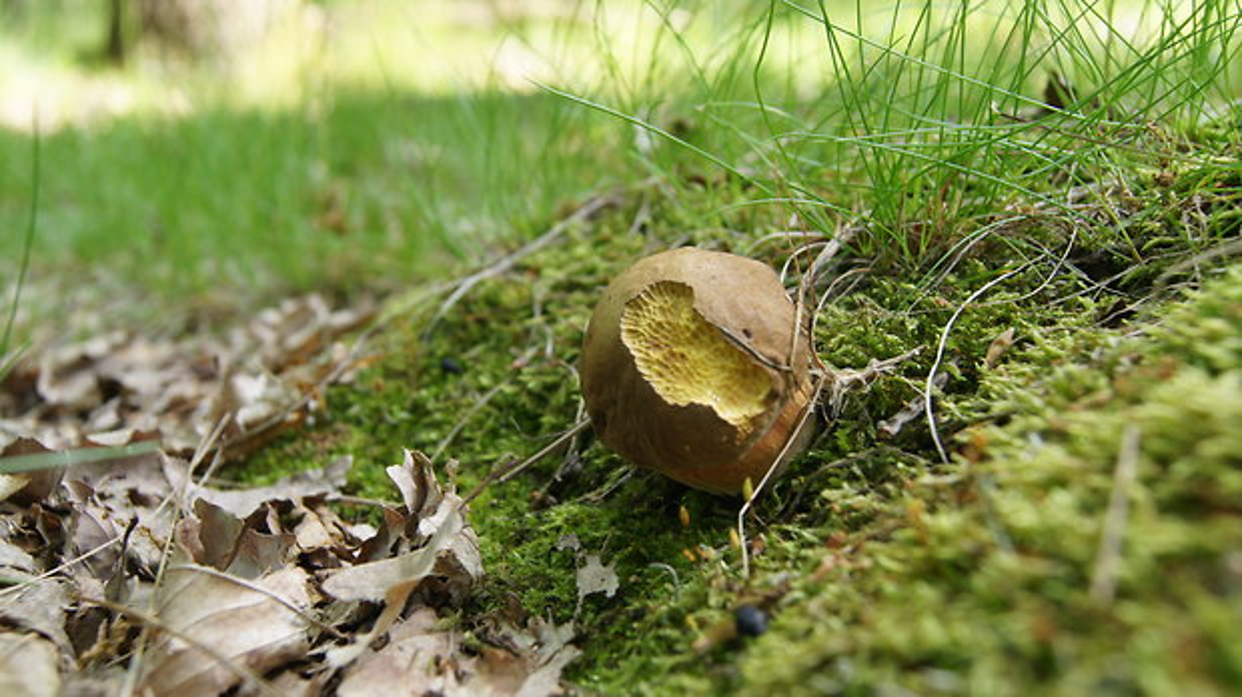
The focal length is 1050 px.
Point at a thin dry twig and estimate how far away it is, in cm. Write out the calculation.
Position in the image: (942, 349)
Edge pixels: (936, 453), (1006, 271)
Size in the image = sqrt((1006 - 936)^2 + (453 - 271)^2) = 195 px
Real size: about 5.3 cm
Distance from the camera = focal length * real size / size in the image = 1050 * 5.3 / 195 = 28.5 cm
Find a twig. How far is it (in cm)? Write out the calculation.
Position in the image: (772, 473)
Edge pixels: (742, 575), (820, 377)
Size in the image = sqrt((820 - 742)^2 + (575 - 377)^2) = 213 px
Real size: about 5.9 cm
Distance from the camera = focal length * real size / size in the image = 1050 * 5.9 / 213 = 29.1 cm
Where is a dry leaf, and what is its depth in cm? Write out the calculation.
Position in the image: (277, 489)
Edge pixels: (189, 499), (347, 473)
Size in the image = sqrt((347 - 189)^2 + (499 - 473)^2) = 160 px
Real size: about 5.6 cm
Distance from the camera = focal length * real size / size in the image = 1050 * 5.6 / 160 = 36.8 cm
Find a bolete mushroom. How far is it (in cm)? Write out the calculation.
Position in the image: (698, 369)
Edge pixels: (636, 263), (764, 475)
Size in the image = sqrt((764 - 636)^2 + (475 - 263)^2) = 248 px
Real size: about 6.6 cm
Distance from the camera = focal length * real size / size in the image = 1050 * 6.6 / 248 = 27.9 cm
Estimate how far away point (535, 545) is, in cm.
31.5
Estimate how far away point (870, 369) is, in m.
0.30
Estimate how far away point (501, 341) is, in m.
0.42
